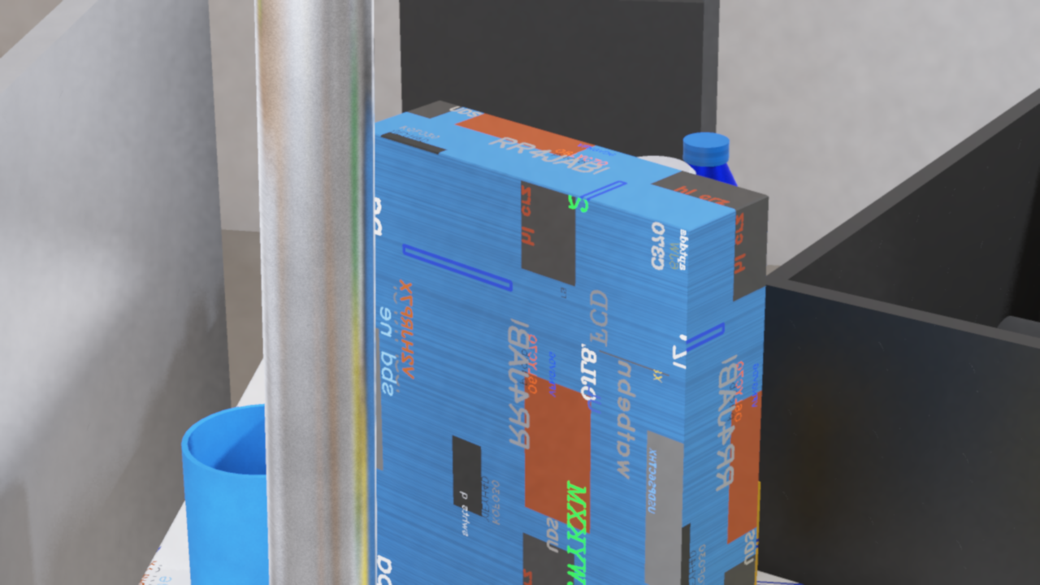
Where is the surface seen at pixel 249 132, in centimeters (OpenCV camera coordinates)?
(-43.1, -25.5, 389.6)

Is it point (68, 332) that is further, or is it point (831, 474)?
point (68, 332)

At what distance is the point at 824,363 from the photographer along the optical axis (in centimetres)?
127.0

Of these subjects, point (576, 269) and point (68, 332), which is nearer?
point (576, 269)

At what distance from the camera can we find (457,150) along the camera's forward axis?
111.5 cm

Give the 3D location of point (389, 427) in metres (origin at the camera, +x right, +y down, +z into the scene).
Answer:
(-0.064, 0.066, 1.194)

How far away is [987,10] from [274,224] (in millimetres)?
2811

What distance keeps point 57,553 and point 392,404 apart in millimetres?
304

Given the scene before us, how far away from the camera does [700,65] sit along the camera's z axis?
253.3 cm

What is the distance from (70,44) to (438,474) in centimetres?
36.8

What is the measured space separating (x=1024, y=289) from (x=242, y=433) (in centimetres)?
56.9

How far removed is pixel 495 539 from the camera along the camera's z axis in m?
1.165

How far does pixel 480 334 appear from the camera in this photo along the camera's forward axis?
3.705 ft

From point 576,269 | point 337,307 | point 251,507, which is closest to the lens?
point 337,307

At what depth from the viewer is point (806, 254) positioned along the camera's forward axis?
131.2 cm

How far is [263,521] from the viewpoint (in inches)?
48.35

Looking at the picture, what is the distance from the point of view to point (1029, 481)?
1.226 m

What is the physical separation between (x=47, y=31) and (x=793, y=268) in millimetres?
436

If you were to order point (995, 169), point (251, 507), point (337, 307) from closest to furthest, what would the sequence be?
point (337, 307)
point (251, 507)
point (995, 169)

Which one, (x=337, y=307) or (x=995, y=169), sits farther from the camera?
(x=995, y=169)

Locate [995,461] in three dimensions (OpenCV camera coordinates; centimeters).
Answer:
(24.0, 8.5, 123.3)

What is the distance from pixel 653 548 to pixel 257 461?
29.4 cm

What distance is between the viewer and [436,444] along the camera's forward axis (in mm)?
1174
